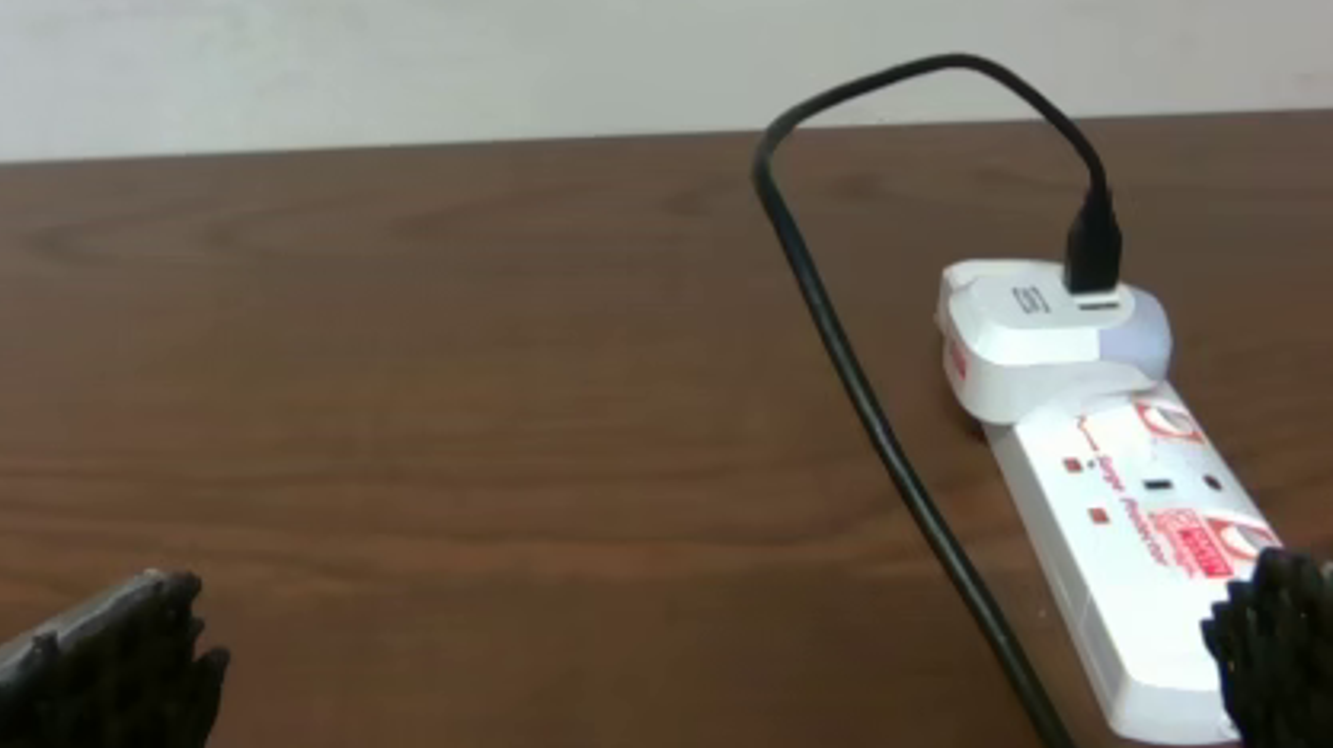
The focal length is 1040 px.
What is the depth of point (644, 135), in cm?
61.3
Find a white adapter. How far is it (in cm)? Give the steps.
Position in the image: (1149, 529)
Endpoints: (1028, 533), (1211, 448)
Span in the image = sqrt((1211 - 1028)^2 + (533 - 448)^2) = 202 px
Real span: about 6.2 cm
Distance = focal length * real span / span in the image = 1040 * 6.2 / 202 = 31.9 cm
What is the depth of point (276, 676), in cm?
29.2
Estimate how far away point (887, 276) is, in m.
0.461
